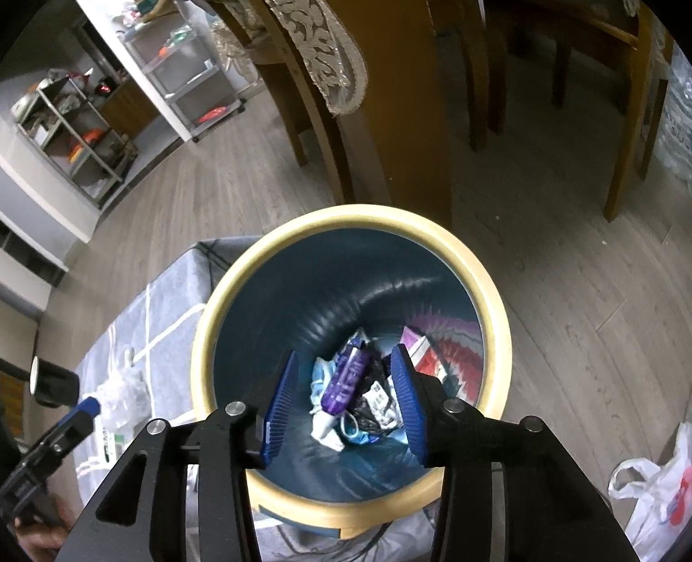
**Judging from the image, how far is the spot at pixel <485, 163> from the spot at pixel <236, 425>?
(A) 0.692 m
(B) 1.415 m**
A

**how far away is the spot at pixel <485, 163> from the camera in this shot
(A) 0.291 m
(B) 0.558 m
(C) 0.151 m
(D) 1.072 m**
B

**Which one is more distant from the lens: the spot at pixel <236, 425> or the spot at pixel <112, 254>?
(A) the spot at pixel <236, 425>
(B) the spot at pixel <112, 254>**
B

